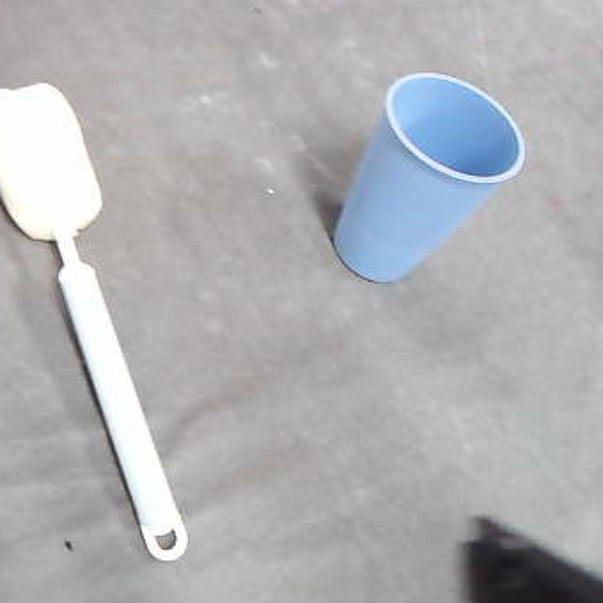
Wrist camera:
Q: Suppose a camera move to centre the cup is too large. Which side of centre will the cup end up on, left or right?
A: left
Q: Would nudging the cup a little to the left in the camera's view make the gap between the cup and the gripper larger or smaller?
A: smaller
